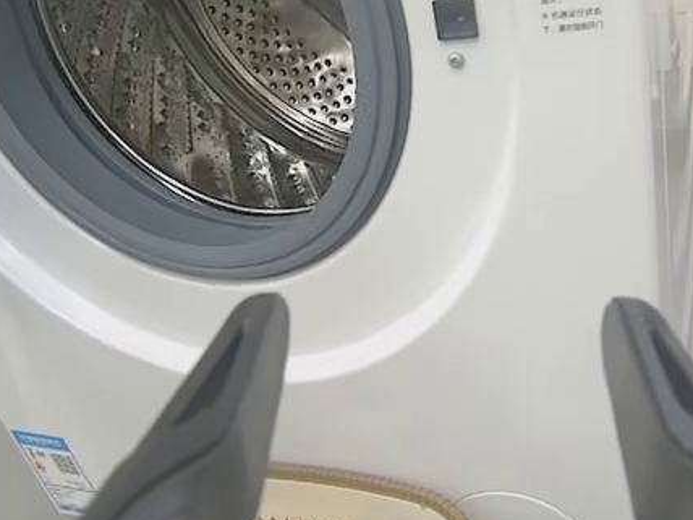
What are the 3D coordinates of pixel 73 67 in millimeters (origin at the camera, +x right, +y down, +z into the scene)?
(-216, -153, 650)

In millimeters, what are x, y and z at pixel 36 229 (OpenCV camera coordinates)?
(-234, -24, 625)

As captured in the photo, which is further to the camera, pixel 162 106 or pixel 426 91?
pixel 162 106

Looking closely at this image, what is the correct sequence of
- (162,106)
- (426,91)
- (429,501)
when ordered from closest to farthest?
(426,91) → (429,501) → (162,106)

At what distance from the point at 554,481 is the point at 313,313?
0.200 meters

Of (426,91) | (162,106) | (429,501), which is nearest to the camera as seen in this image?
(426,91)

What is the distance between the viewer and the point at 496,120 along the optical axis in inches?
16.76

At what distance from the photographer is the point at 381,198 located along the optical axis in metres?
0.491

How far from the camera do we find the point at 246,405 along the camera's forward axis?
0.292 feet

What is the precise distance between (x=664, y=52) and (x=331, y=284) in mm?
255

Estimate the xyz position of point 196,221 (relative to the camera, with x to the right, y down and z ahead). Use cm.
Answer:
(-11.2, -2.9, 60.7)

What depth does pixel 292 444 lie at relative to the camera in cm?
61.3

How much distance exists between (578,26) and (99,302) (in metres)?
0.431

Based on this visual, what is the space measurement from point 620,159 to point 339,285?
0.703 ft

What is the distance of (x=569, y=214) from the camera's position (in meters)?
0.419

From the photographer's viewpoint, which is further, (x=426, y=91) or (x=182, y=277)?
(x=182, y=277)

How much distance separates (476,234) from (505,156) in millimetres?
56

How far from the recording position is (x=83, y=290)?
2.100 feet

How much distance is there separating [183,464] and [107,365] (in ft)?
1.955

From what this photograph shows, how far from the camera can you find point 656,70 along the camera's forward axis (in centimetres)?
37.8

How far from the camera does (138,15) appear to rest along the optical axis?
834mm

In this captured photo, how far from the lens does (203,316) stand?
602 mm
